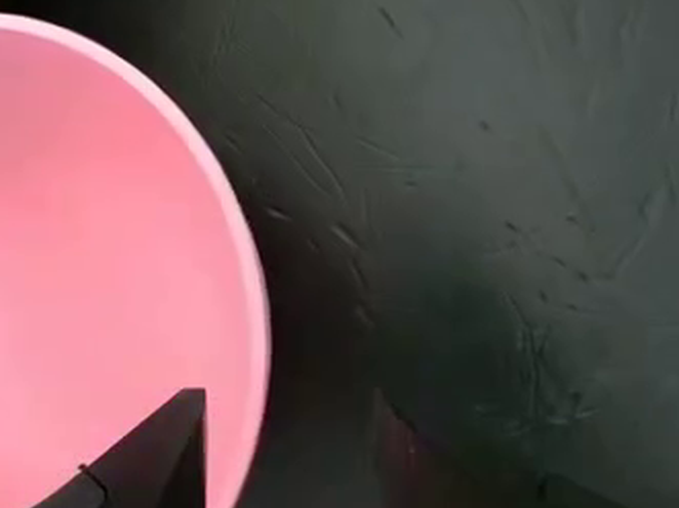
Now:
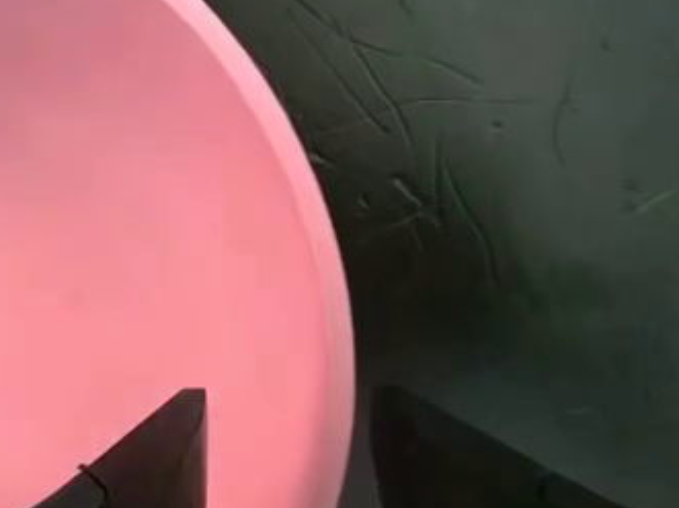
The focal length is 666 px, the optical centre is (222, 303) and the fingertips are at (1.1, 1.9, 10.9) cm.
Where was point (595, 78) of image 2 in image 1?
[480, 147]
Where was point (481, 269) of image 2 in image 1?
[406, 294]
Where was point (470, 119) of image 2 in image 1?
[390, 181]
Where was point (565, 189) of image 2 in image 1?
[464, 231]
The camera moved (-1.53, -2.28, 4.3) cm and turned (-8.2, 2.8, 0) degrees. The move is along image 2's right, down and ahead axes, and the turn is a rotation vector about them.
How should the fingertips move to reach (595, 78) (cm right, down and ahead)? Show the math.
In image 1: (480, 147)
Lens distortion: small
With the camera's turn undone = (480, 147) rotated by (8.2, -2.8, 0) degrees = (454, 46)
Shift in x = 454 − 595 = -141 px
Pixels from centre = 454 − 222 = 232 px
Depth = (focal length × move right − pixels from centre × move ahead) ÷ shift = (666 × (-1.53) − 232 × 4.3) ÷ (-141) = (-1018.98 − 997.6) ÷ (-141) = -2016.58 ÷ (-141) = 14.3 cm
Right of the camera = (x − centre x) × depth ÷ focal length = (595 − 222) × 14.3 ÷ 666 = 8.0 cm
Down from the camera = (y − centre y) × depth ÷ focal length = (78 − 303) × 14.3 ÷ 666 = -4.8 cm
Offset = (right, down, depth) − fingertips = (8.0, -4.8, 14.3) − (1.1, 1.9, 10.9) = (6.9, -6.7, 3.4) cm
If I closed now, would that point be between the fingertips? no
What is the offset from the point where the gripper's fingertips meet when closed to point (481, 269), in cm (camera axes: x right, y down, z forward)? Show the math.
In image 1: (406, 294)
Lens distortion: small
With the camera's turn undone = (406, 294) rotated by (8.2, -2.8, 0) degrees = (373, 199)
Shift in x = 373 − 481 = -108 px
Pixels from centre = 373 − 222 = 151 px
Depth = (focal length × move right − pixels from centre × move ahead) ÷ shift = (666 × (-1.53) − 151 × 4.3) ÷ (-108) = (-1018.98 − 649.3) ÷ (-108) = -1668.28 ÷ (-108) = 15.4 cm
Right of the camera = (x − centre x) × depth ÷ focal length = (481 − 222) × 15.4 ÷ 666 = 6.0 cm
Down from the camera = (y − centre y) × depth ÷ focal length = (269 − 303) × 15.4 ÷ 666 = -0.8 cm
Offset = (right, down, depth) − fingertips = (6.0, -0.8, 15.4) − (1.1, 1.9, 10.9) = (4.9, -2.7, 4.5) cm
If I closed now, would that point be between the fingertips? no
